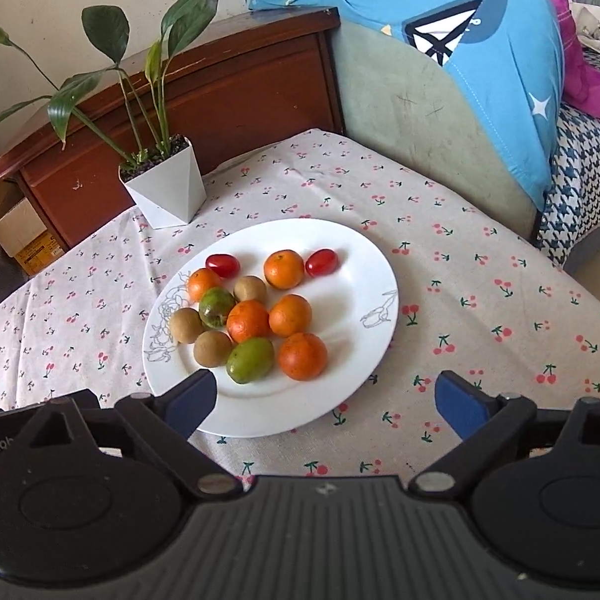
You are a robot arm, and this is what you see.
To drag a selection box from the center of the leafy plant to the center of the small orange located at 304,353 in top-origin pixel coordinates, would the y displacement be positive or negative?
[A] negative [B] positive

[B]

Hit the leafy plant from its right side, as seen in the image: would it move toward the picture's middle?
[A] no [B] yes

[A]

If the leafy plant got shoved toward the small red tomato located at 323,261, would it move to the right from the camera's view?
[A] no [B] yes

[B]

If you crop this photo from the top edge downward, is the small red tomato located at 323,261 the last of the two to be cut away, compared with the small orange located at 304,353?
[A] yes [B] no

[B]

